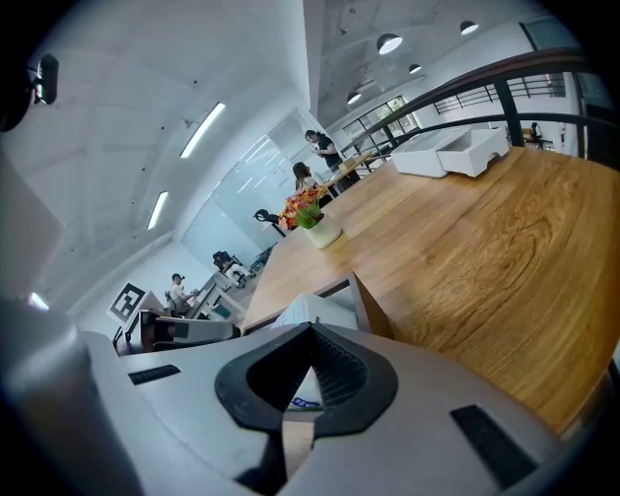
Please identify which of the surface at 220,132 and the surface at 298,204 is nearest the camera. Answer: the surface at 298,204
I'd like the distance from the camera to the surface at 233,260. Answer: approx. 3.95 m
Say whether the surface at 257,213 sits closer to the lens than the surface at 233,226 does. Answer: yes
I'm trying to figure out if the surface at 181,231 or the surface at 304,151 is closer to the camera. Which? Answer: the surface at 304,151
